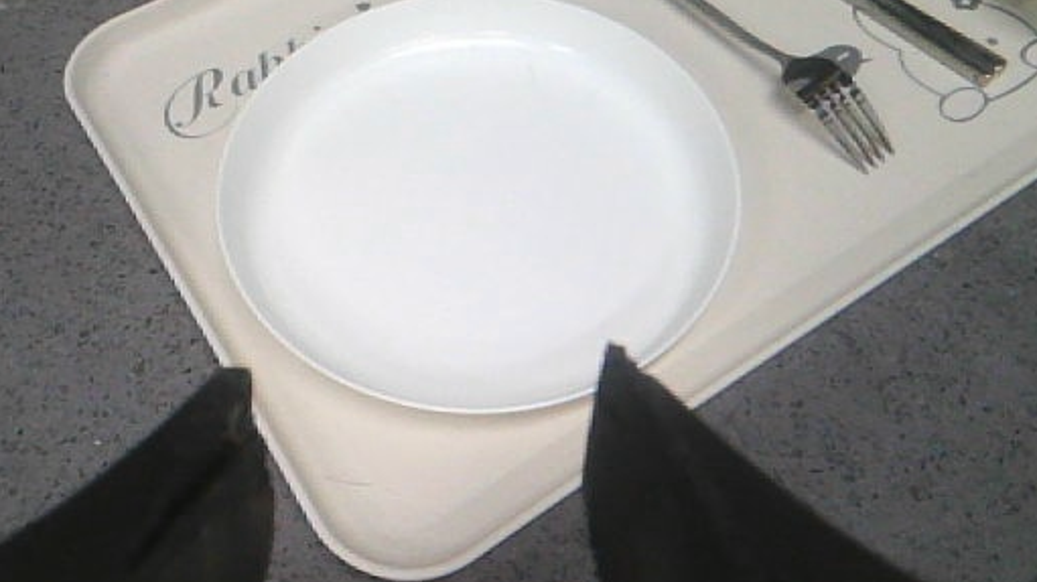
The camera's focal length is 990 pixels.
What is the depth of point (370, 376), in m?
0.33
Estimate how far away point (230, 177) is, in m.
0.36
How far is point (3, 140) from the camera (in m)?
0.40
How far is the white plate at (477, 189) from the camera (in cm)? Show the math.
Real size ≈ 18.2 cm
Edges: (218, 201), (737, 201)
Size in pixels = 737 − 218 = 519 px
Distance from the camera = focal length × real size / size in pixels = 990 × 18.2 / 519 = 34.7 cm
